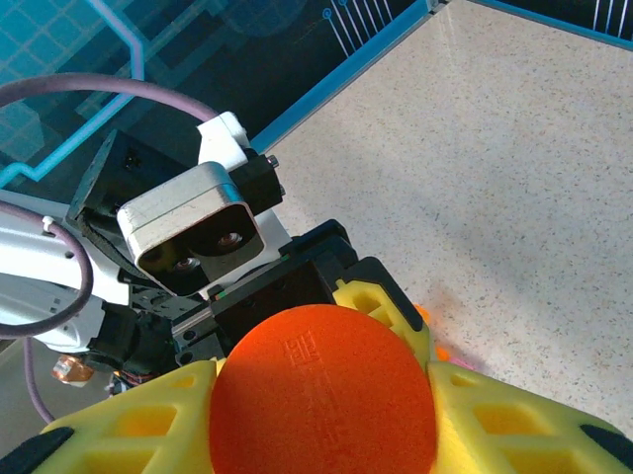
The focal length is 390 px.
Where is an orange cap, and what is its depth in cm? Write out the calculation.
Pixel: (321, 392)
Edge pixels: (214, 389), (429, 389)
Size in pixels = 429 − 214 = 215 px
True size ≈ 4.4 cm
Distance from the camera = focal length × true size / size in pixels = 390 × 4.4 / 215 = 8.0 cm
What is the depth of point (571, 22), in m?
0.551
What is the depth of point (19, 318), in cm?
41.4
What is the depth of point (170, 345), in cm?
57.5
